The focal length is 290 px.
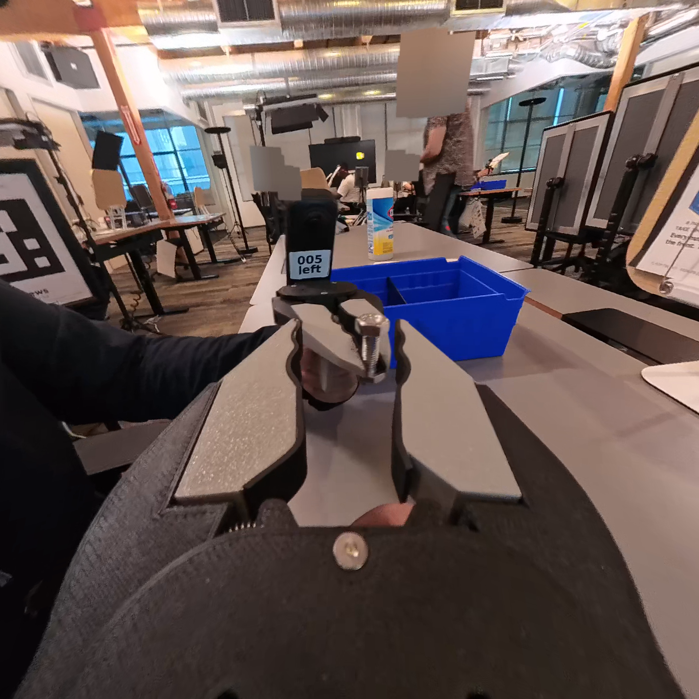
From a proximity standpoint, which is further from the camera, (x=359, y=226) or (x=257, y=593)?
(x=359, y=226)

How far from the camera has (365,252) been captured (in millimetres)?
1115

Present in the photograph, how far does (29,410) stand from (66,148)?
5.979 m

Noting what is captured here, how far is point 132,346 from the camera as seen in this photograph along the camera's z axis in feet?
1.227

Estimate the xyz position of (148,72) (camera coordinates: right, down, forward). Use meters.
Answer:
(-2.984, -4.101, 4.350)

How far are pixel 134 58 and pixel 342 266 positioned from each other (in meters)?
5.909

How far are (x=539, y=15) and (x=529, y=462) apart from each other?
6.062m

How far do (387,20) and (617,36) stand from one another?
12.363 feet

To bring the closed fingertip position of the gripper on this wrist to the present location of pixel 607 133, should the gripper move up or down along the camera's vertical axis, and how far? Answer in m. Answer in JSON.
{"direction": "up", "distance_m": 0.558}

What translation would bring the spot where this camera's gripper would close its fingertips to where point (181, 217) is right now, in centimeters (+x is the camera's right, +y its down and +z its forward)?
(-237.9, -185.8, 400.9)

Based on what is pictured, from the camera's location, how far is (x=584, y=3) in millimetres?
3712

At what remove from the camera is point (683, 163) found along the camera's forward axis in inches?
11.63

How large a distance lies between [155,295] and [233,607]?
3.376m

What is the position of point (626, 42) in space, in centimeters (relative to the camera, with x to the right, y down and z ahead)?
(395.7, -438.9, 419.7)

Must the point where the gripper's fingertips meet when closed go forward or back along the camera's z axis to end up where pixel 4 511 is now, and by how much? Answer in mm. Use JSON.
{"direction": "forward", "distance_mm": 90}

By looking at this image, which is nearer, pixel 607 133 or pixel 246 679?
pixel 246 679

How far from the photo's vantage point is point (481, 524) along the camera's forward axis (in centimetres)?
5.8

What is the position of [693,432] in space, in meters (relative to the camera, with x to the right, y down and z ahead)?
(0.335, 0.081, 0.285)

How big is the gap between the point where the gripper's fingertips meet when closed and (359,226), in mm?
1754

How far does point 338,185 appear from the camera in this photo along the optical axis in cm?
466.2

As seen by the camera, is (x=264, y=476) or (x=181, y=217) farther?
(x=181, y=217)

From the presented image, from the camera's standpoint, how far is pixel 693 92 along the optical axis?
0.569 metres

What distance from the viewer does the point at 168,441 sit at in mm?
73

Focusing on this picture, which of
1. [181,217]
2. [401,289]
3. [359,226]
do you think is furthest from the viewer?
[181,217]

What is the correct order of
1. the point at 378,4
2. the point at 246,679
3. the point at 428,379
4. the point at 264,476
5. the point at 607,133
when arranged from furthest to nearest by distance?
the point at 378,4
the point at 607,133
the point at 428,379
the point at 264,476
the point at 246,679

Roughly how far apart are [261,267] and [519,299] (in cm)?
439.2

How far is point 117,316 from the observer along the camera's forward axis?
3023mm
